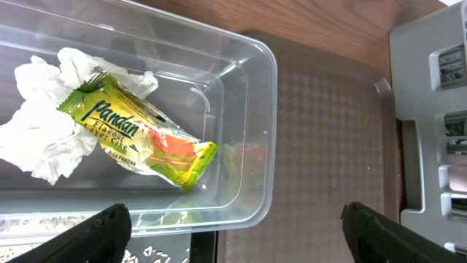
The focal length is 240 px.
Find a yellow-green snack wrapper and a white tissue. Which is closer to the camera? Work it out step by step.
Yellow-green snack wrapper: pixel (143, 139), depth ≈ 20.6 cm
White tissue: pixel (46, 146), depth ≈ 17.6 cm
Compare the depths: 17.6 < 20.6
Closer: white tissue
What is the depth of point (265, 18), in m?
0.308
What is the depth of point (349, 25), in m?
0.379
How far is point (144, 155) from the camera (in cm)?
20.6
